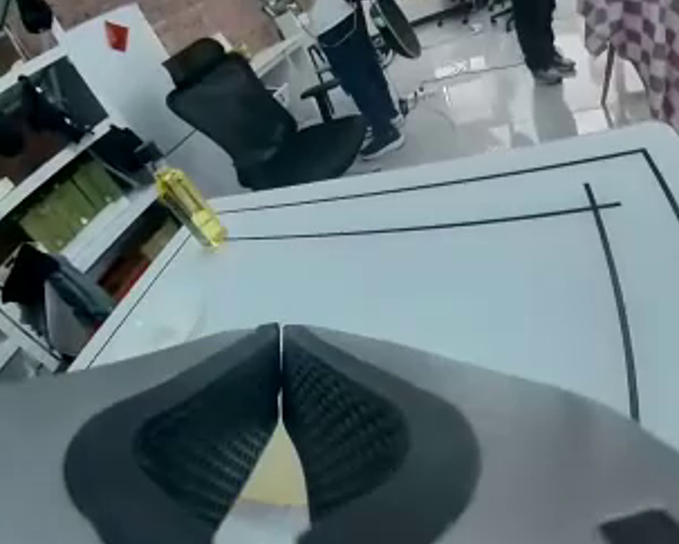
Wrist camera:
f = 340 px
Can you estimate how far the table at (x=518, y=251) is from the point at (x=431, y=108), in m? A rough figure will do. Digits only.
2.4
Kindly provide the distance between the point at (x=552, y=95) and the point at (x=137, y=63). I need it in m. A rough figure will do. Digits only.
2.6
what depth is the table at (x=518, y=251) at
I need it in m. A rough figure will do. Digits only.
0.3
Please determine how far apart the point at (x=487, y=321) and the point at (x=424, y=88) are. I need it in m. A rough figure will do. Digits only.
2.9
